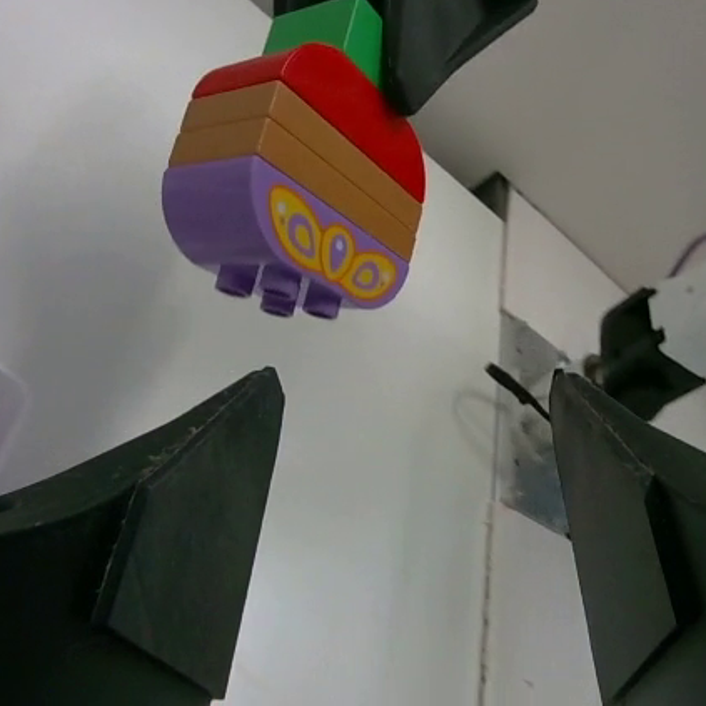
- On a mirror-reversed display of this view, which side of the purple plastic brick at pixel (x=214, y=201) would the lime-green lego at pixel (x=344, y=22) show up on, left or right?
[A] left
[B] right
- A
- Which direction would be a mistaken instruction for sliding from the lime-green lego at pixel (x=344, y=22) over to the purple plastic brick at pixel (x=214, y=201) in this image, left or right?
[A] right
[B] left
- A
